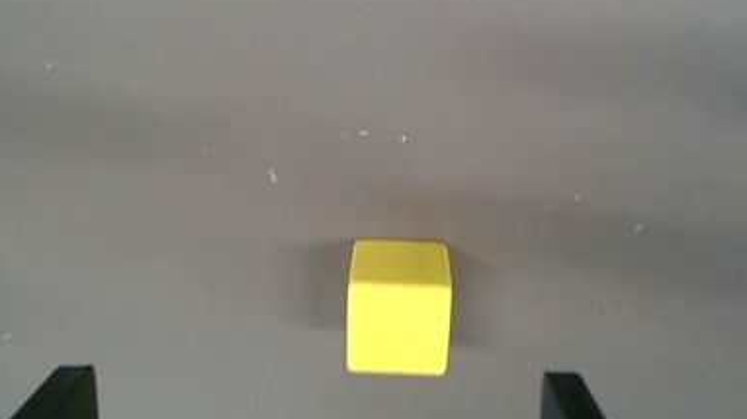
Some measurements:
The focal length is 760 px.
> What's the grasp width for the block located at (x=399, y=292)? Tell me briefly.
The width across the block located at (x=399, y=292) works out to 50 mm.
